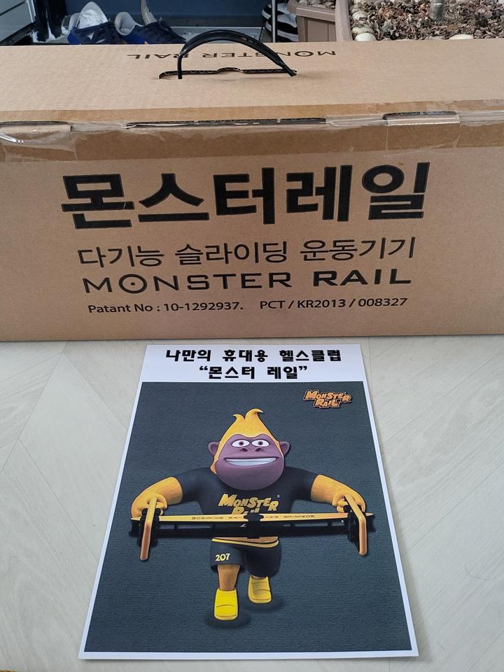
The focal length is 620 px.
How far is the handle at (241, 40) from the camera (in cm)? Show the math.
Edges: (159, 75), (296, 72)
True size ≈ 12.3 cm
Size in pixels = sqrt((296 - 159)^2 + (75 - 72)^2) = 137 px
Depth = focal length * true size / size in pixels = 620 * 12.3 / 137 = 55.7 cm
